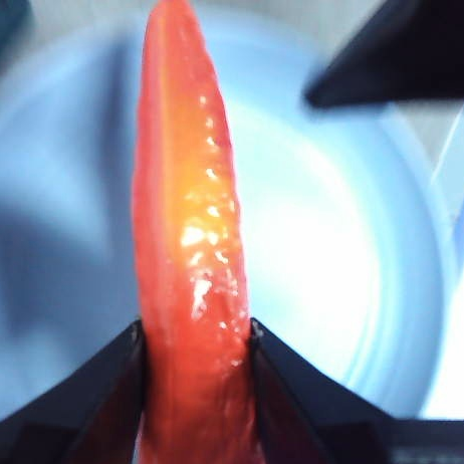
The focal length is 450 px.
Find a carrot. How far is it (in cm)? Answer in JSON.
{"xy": [200, 429], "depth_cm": 11.0}
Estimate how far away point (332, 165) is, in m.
0.248
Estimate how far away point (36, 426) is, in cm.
7.1
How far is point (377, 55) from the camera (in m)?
0.131
